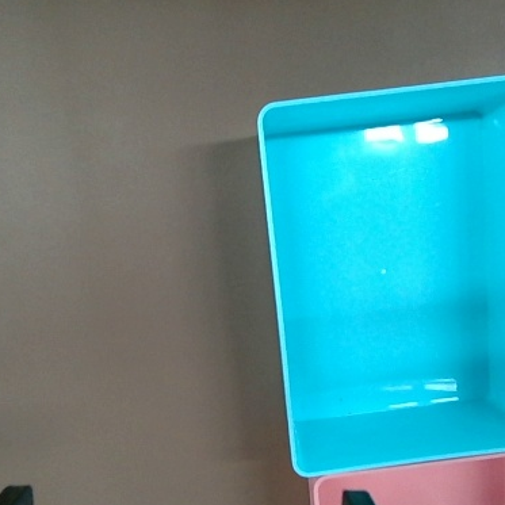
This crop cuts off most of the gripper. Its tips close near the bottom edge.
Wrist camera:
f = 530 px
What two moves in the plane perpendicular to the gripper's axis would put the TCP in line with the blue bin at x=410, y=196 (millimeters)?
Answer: It's 199 millimeters to the right and 131 millimeters up.
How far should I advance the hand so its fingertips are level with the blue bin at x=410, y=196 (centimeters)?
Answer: That'd be 38 centimeters.
